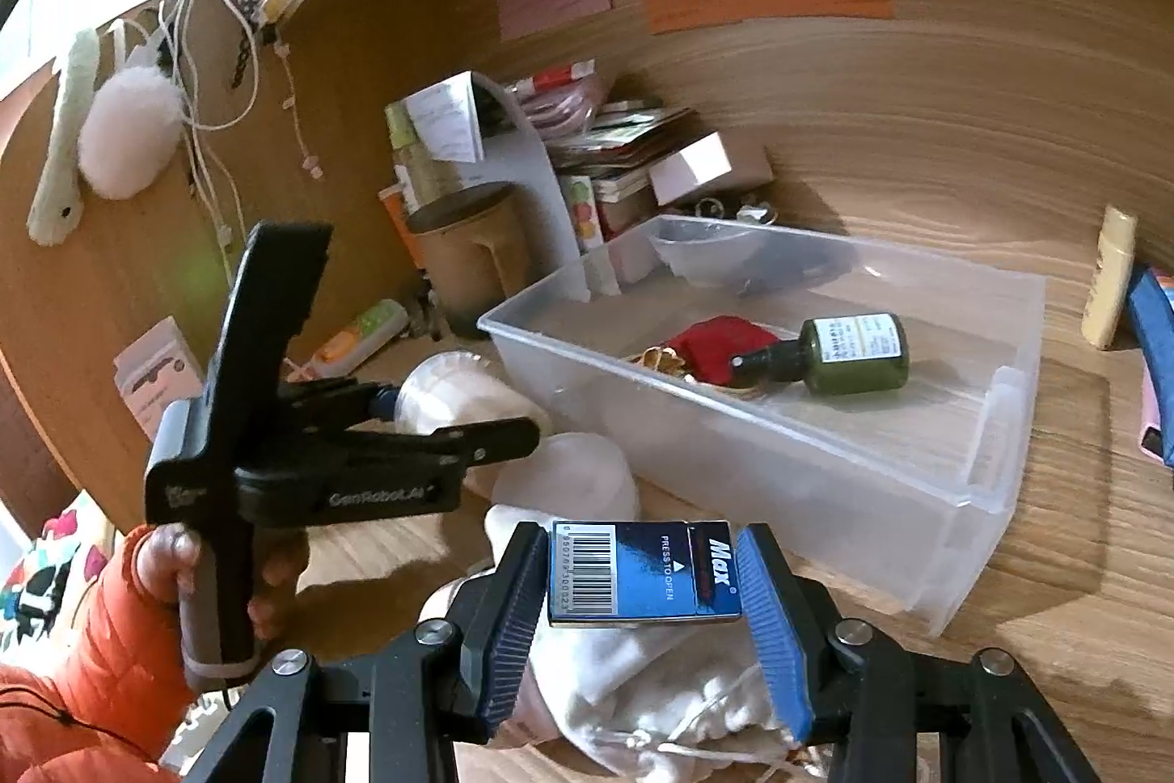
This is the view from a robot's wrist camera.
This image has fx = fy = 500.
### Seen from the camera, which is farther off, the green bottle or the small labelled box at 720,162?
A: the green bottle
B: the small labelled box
B

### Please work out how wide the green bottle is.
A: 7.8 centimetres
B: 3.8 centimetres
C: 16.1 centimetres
B

